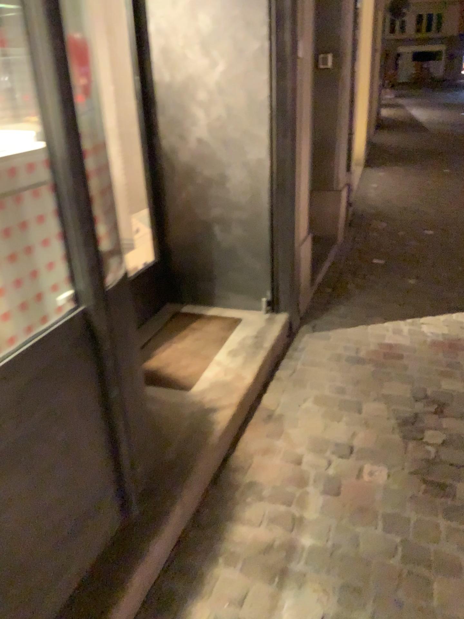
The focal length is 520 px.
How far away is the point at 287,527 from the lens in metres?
1.64

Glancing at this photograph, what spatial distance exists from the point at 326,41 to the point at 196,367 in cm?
276

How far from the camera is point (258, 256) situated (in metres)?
2.71

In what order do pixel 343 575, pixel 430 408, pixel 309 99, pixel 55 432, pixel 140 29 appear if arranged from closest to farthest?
pixel 55 432
pixel 343 575
pixel 430 408
pixel 140 29
pixel 309 99

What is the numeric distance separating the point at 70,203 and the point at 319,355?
1.75 m

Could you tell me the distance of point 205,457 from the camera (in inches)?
70.8

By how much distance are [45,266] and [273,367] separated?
1.37m

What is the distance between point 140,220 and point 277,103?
0.93 m

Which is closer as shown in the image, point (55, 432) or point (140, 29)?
point (55, 432)

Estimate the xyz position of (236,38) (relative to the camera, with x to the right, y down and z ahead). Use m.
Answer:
(0.03, -1.18, 2.31)

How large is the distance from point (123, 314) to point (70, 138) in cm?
56

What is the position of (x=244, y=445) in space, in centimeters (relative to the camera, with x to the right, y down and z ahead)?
(5, 55, 201)

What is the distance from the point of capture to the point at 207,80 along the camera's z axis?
2.43m

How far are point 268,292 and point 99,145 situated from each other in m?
1.14

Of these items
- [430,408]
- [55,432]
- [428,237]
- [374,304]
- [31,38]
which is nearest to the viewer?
[31,38]

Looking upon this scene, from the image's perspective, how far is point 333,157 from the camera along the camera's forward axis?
413 centimetres

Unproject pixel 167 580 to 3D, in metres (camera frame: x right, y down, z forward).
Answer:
(-0.18, 0.79, 1.47)

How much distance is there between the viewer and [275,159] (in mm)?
2518

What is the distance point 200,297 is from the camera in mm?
2920

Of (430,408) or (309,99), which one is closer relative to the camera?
(430,408)

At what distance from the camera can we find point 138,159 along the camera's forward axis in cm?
268

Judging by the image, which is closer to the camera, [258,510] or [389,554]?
[389,554]

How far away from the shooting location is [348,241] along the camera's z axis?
448cm
